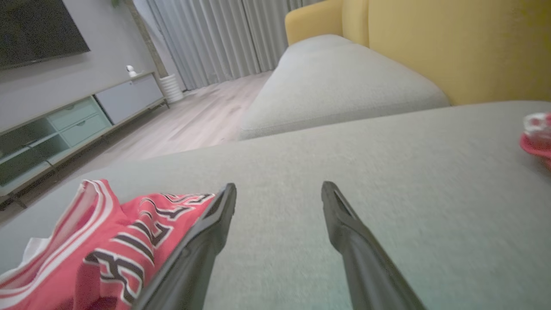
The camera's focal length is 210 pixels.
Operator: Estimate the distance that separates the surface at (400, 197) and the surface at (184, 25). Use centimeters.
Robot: About 394.6 cm.
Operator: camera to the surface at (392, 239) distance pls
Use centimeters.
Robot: 17.0 cm.
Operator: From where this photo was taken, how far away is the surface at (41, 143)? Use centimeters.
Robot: It's about 155.6 cm away.
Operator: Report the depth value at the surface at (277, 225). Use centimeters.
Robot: I'd estimate 20.7 cm.
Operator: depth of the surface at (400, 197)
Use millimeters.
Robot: About 200 mm.
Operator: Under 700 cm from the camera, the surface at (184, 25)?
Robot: yes
